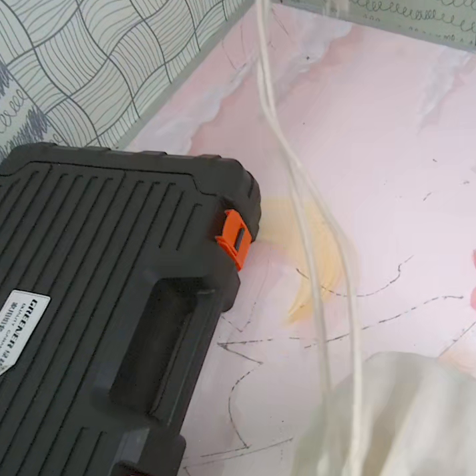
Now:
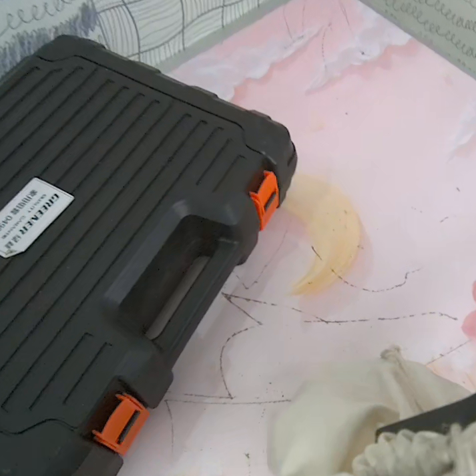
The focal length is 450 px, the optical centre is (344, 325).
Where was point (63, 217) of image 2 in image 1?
[43, 320]
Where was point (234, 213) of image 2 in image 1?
[203, 263]
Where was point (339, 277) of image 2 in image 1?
[330, 291]
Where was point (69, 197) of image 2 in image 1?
[46, 299]
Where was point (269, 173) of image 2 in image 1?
[230, 212]
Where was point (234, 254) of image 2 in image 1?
[215, 303]
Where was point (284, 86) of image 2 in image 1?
[238, 119]
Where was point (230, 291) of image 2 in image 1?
[225, 339]
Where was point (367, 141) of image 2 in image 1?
[330, 144]
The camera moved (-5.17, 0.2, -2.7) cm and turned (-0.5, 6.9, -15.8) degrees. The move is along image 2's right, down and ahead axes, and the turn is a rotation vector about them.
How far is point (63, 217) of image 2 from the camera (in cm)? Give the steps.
In image 1: (43, 320)
Lens distortion: small, but non-square pixels can throw off triangulation
Estimated depth ≈ 37.0 cm
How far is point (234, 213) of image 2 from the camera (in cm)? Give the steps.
In image 1: (203, 263)
Lens distortion: small, but non-square pixels can throw off triangulation
Estimated depth ≈ 39.5 cm
